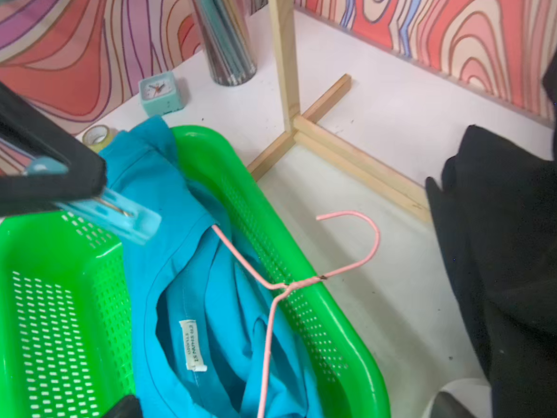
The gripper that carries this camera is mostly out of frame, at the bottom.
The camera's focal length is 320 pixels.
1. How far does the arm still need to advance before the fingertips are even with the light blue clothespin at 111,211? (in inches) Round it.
Approximately 3in.
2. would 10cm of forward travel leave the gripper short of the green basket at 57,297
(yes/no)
Yes.
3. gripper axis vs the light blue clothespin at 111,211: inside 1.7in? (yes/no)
No.
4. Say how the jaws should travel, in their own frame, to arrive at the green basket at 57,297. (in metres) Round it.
0.26m to the left, 0.13m down, 0.22m forward.
